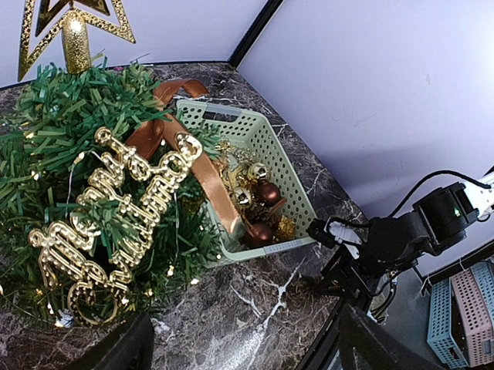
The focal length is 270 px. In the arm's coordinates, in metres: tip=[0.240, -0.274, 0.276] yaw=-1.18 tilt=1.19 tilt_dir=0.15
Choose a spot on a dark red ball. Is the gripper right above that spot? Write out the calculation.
Dark red ball: pixel (268, 194)
Going straight down, the gripper lands at: (136, 349)
Gap right in the image ≈ 0.183 m
Gap up in the image ≈ 0.286 m
Image right, in the arm's axes = (cos(yaw), sin(yaw)) = (cos(-1.18), sin(-1.18)) = (0.381, -0.925)
Image up, in the arm's axes = (-sin(yaw), cos(yaw)) = (0.925, 0.381)
Move = gap right · image right + gap up · image up = 0.183 · (0.381, -0.925) + 0.286 · (0.925, 0.381) = (0.334, -0.060) m
New position = tip + move = (0.240, -0.274) + (0.334, -0.060) = (0.574, -0.334) m
Length of the move = √(0.334² + (-0.060)²) = 0.339 m
Lined up (within 0.02 m)? 0.339 ≥ 0.02, so no
